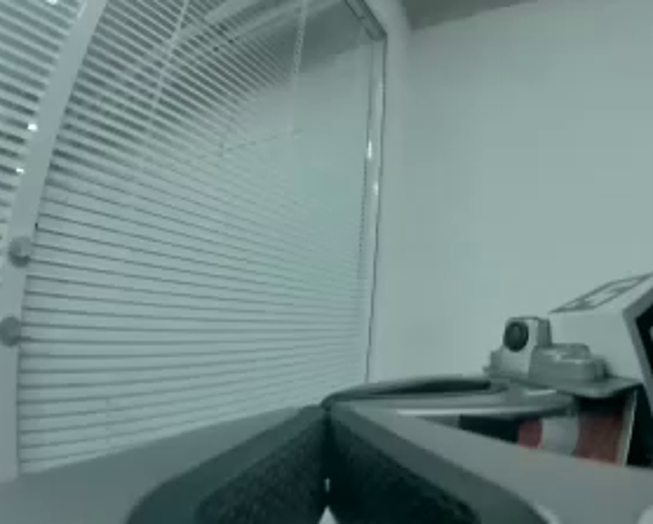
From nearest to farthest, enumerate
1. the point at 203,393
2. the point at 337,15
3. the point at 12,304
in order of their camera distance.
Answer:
1. the point at 12,304
2. the point at 203,393
3. the point at 337,15

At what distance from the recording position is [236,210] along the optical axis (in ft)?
2.22

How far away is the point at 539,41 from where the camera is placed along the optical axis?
1098mm

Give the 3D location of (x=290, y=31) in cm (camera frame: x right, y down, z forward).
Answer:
(-9.1, -56.5, 76.6)

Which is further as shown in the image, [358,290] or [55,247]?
[358,290]

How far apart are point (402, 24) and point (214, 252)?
4.287 feet

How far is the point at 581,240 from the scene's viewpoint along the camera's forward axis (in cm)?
95.5

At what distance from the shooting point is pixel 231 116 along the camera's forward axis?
2.135 feet

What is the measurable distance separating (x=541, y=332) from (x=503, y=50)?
1392 mm

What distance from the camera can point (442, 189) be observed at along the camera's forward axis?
46.66 inches

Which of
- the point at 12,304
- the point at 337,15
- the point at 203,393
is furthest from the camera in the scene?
the point at 337,15

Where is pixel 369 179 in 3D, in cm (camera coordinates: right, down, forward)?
(13.7, -26.0, 109.0)

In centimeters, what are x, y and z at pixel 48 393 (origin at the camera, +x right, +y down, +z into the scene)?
(-36.4, 17.8, 38.5)

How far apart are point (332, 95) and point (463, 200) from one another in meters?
0.57

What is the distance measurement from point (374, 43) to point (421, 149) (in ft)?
1.40

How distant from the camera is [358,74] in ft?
3.42

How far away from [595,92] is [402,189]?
789mm

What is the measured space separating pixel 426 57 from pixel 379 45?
0.28 meters

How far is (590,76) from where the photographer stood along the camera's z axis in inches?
39.18

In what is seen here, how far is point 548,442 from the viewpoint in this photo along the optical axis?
160 mm

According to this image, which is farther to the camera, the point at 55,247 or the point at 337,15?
the point at 337,15

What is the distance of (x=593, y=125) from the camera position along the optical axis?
3.203ft
